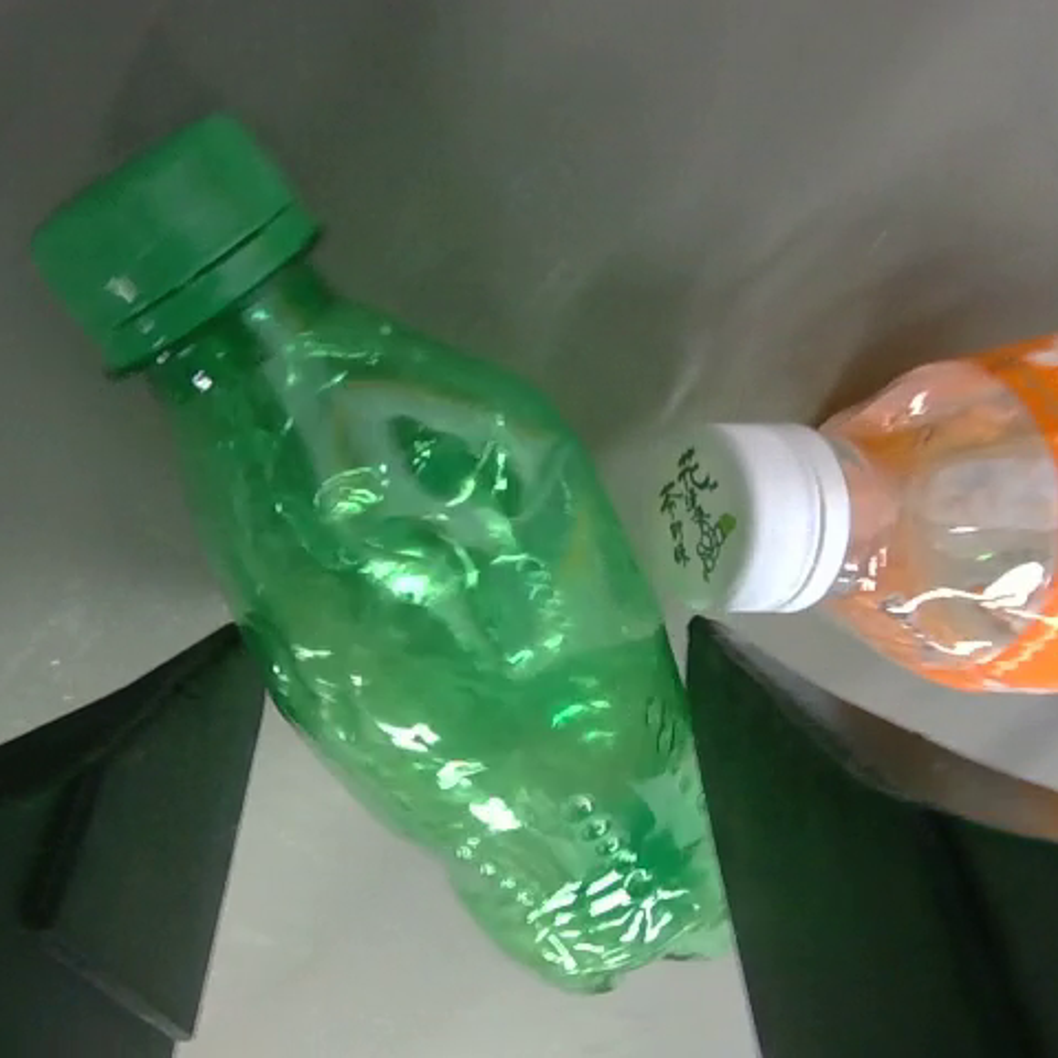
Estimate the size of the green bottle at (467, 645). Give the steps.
Real size ≈ 14.2 cm
Edges: (186, 128), (641, 965)
Size in the image = √((641 − 186)² + (965 − 128)²) = 953 px
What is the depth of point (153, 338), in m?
0.10
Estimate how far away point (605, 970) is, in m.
0.14
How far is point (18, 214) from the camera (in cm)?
11.3
